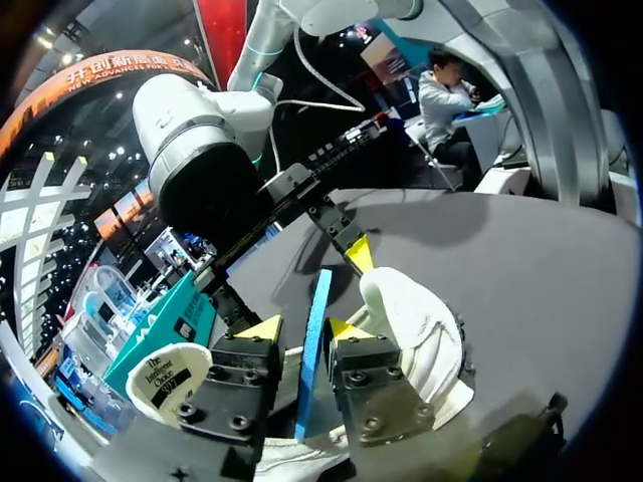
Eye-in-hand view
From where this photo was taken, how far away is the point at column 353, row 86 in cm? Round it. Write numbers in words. Two hundred twenty-seven centimetres.
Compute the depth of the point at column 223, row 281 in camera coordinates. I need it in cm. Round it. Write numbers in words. Sixteen centimetres.
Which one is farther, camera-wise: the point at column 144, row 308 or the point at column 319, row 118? The point at column 144, row 308.
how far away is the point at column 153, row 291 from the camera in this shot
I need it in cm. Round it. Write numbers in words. Three hundred ninety-nine centimetres.
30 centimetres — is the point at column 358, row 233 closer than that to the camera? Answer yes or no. Yes.
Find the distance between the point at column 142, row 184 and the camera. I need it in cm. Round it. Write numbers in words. Four hundred twenty-four centimetres.
